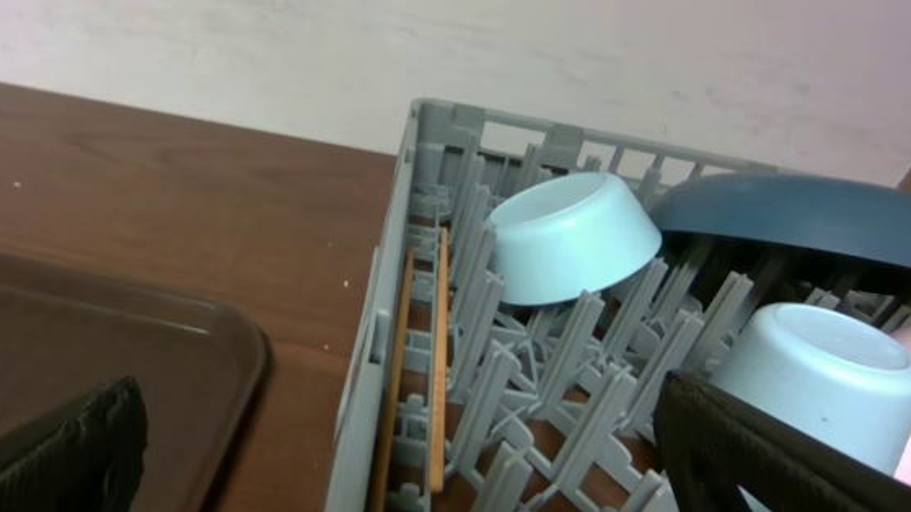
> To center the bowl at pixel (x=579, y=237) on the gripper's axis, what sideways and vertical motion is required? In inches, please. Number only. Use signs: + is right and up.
[4.4, -2.6]
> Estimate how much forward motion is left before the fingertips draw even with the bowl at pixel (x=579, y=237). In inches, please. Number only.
8.3
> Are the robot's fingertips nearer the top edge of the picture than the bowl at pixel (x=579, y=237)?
no
